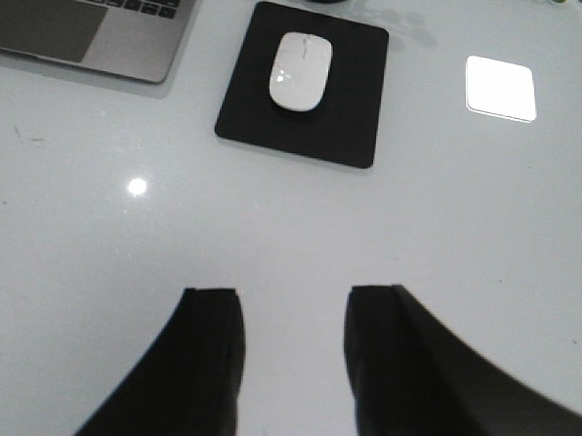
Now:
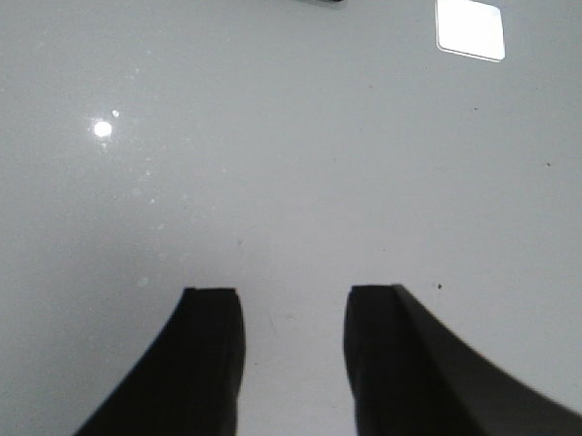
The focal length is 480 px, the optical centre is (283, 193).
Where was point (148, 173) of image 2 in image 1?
hidden
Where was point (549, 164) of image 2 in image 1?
[577, 344]
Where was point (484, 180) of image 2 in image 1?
[512, 365]
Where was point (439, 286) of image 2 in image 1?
out of view
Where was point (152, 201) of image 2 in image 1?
hidden
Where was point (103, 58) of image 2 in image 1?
[145, 237]
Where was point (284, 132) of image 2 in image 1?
[312, 312]
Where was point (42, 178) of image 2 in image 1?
[83, 370]
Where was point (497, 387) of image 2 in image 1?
on the gripper
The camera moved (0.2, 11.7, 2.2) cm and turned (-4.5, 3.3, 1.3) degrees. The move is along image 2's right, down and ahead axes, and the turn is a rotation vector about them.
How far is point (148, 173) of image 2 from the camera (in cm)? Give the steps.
Match in image 1: hidden, so can't triangulate
Depth by eye ≈ 35.4 cm
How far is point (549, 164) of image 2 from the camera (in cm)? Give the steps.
Match in image 1: (577, 344)
Lens distortion: small
Without the rotation = (577, 344) rotated by (4.5, -3.3, -1.3) degrees = (538, 293)
Parallax in y = 293 - 164 = 129 px
Pixels from centre = 293 - 193 = 100 px
Depth = (focal length * move down - pixels from centre * move ahead) / parallax = (480 * 11.7 - 100 * 2.2) / 129 = (5616 - 220) / 129 = 5396 / 129 = 41.8 cm
